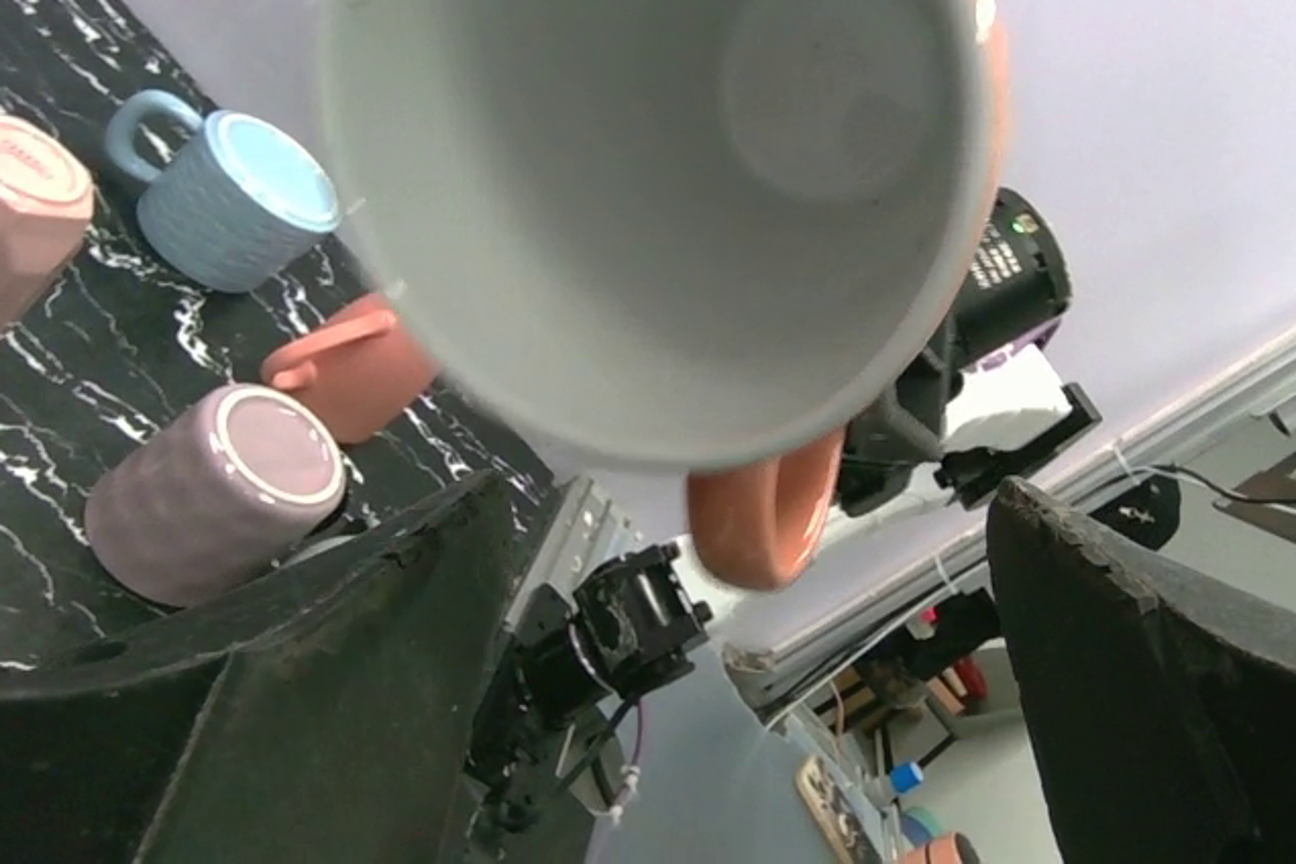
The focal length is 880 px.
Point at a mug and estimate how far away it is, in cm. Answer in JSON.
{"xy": [239, 206], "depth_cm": 56.1}
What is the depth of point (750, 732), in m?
0.880
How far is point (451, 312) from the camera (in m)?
0.112
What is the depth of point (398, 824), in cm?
10.1
